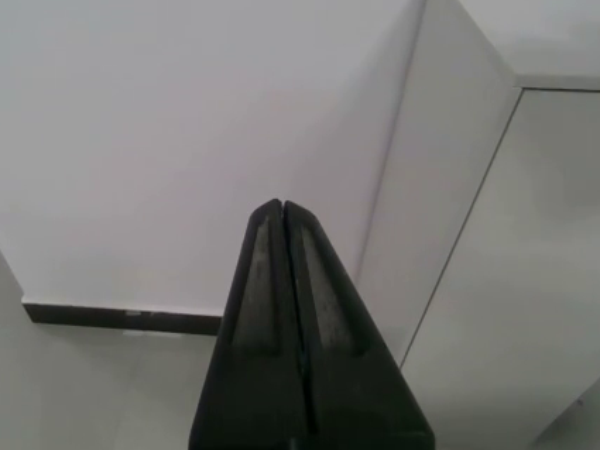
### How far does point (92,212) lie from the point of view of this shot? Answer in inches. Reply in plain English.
About 29.3 inches from the camera.

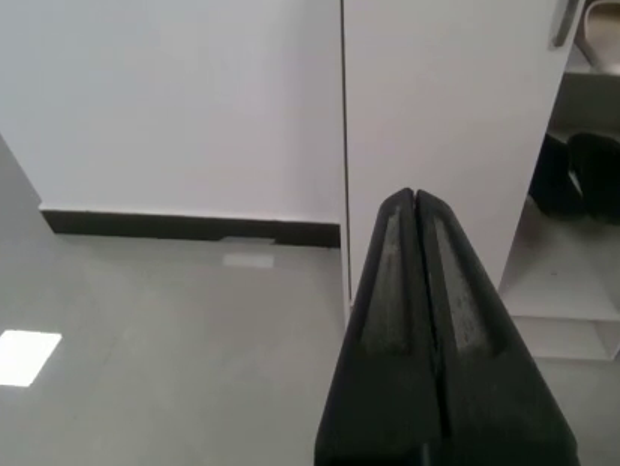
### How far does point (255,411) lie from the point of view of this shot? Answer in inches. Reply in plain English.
About 34.2 inches from the camera.

